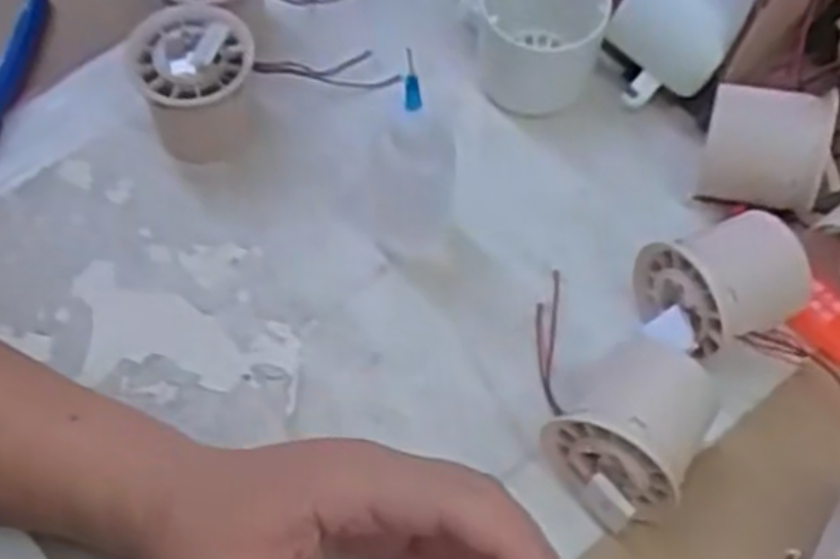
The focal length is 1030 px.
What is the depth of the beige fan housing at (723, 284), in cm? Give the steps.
Edge pixels: (638, 313), (807, 257)
Physical size ≈ 7.4 cm
Size in the image = √((807 - 638)² + (313 - 257)²) = 178 px
Depth = focal length × physical size / size in the image = 1030 × 7.4 / 178 = 42.8 cm
